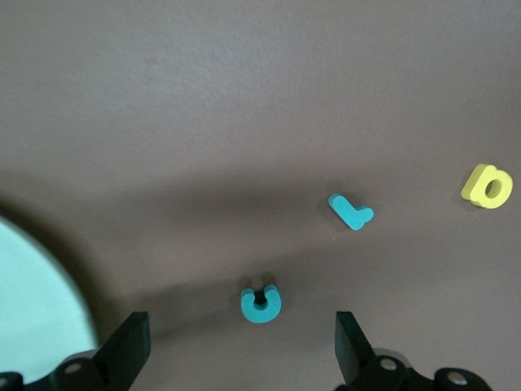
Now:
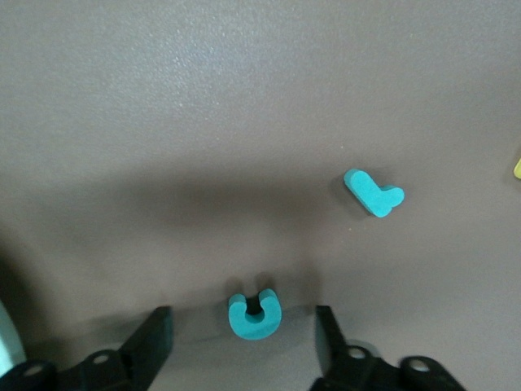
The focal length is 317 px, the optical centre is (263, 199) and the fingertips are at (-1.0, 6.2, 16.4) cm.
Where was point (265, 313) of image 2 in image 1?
[269, 302]
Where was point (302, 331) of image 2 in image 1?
[298, 318]
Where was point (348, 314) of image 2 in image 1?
[334, 304]
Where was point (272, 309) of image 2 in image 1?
[274, 300]
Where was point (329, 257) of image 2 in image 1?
[318, 260]
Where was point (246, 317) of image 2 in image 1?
[254, 306]
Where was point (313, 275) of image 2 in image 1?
[305, 274]
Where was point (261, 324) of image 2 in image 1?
[266, 311]
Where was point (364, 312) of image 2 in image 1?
[346, 302]
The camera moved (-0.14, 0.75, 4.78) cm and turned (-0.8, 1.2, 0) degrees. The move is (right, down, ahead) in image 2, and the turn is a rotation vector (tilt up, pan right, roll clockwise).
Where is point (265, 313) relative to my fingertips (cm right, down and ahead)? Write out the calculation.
Same point in image 1: (269, 302)
Lens distortion: small
Without the rotation = (269, 302) rotated by (0.8, -1.2, 0) degrees = (262, 297)
Shift in y = 297 - 313 = -16 px
Pixels from centre = 297 - 199 = 98 px
Depth = (focal length * move down - pixels from centre * move ahead) / shift = (317 * 0.75 - 98 * 4.78) / (-16) = (237.75 - 468.44) / (-16) = -230.69 / (-16) = 14.4 cm
Right of the camera = (x - centre x) * depth / focal length = (265 - 263) * 14.4 / 317 = 0.1 cm
Down from the camera = (y - centre y) * depth / focal length = (313 - 199) * 14.4 / 317 = 5.2 cm
From the fingertips = (right, down, depth) - fingertips = (0.1, 5.2, 14.4) - (-1.0, 6.2, 16.4) = (1.1, -1.0, -2.0) cm
Would the fingertips close on that exact spot? maybe
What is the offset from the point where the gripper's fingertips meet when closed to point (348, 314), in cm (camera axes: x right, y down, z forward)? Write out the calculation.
Same point in image 1: (334, 304)
Lens distortion: small
Without the rotation = (334, 304) rotated by (0.8, -1.2, 0) degrees = (327, 299)
Shift in x = 327 - 348 = -21 px
Pixels from centre = 327 - 263 = 64 px
Depth = (focal length * move right - pixels from centre * move ahead) / shift = (317 * (-0.14) - 64 * 4.78) / (-21) = (-44.38 - 305.92) / (-21) = -350.3 / (-21) = 16.7 cm
Right of the camera ~ 4.6 cm
Down from the camera ~ 6.2 cm
From the fingertips = (right, down, depth) - fingertips = (4.6, 6.2, 16.7) - (-1.0, 6.2, 16.4) = (5.6, 0.0, 0.3) cm
Would the fingertips close on that exact spot? no
